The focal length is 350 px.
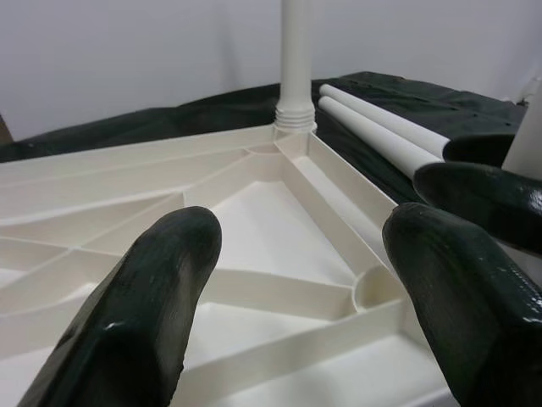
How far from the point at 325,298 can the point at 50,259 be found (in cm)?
18.6

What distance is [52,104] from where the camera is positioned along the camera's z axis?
0.482 meters

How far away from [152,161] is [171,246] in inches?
12.12

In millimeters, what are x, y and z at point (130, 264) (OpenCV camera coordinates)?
(-27, 12, 65)

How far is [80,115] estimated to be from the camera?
506 millimetres

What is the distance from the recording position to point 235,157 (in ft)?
1.240

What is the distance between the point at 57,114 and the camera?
49.0cm

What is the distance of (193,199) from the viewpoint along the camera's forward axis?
0.319m

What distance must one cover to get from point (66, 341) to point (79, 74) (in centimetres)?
53.2

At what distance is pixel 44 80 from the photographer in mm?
465

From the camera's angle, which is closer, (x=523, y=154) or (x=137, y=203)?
(x=523, y=154)

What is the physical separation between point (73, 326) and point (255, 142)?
35.8 centimetres

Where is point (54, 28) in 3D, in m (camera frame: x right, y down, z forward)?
(-0.290, -0.229, 0.447)

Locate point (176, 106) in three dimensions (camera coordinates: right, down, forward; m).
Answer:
(-0.166, -0.162, 0.578)

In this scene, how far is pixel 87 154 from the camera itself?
0.344 meters

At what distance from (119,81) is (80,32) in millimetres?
78

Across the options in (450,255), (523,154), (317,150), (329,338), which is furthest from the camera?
(317,150)

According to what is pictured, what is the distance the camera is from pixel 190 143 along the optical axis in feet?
1.212

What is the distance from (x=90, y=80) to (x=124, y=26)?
9.1cm

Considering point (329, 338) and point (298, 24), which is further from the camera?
point (298, 24)

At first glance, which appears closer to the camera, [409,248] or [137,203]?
[409,248]

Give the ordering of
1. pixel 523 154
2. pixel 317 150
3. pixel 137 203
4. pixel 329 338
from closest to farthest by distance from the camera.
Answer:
1. pixel 523 154
2. pixel 329 338
3. pixel 137 203
4. pixel 317 150

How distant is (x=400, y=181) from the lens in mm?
370
